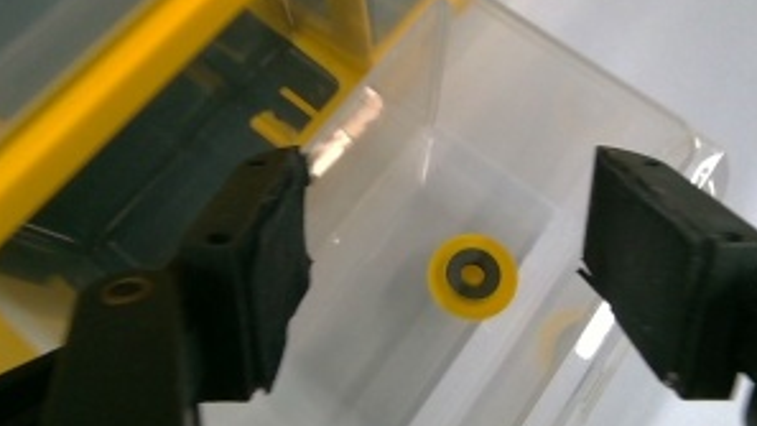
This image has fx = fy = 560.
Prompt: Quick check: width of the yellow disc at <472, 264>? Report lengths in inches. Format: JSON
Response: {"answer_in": 1.2}

